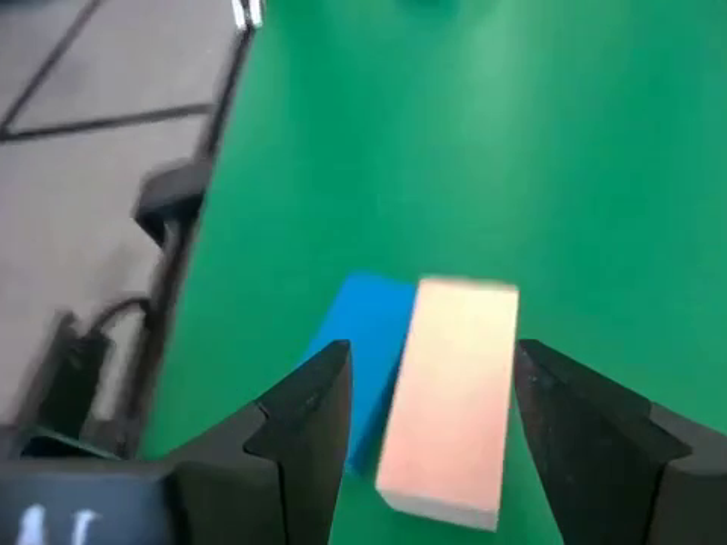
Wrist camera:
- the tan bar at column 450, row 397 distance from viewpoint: 0.122 meters.
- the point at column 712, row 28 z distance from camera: 0.233 meters.
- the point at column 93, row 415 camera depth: 0.159 meters.
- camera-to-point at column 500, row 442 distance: 0.114 meters.
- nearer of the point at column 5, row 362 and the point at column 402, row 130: The point at column 402, row 130.
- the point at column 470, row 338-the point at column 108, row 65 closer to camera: The point at column 470, row 338.
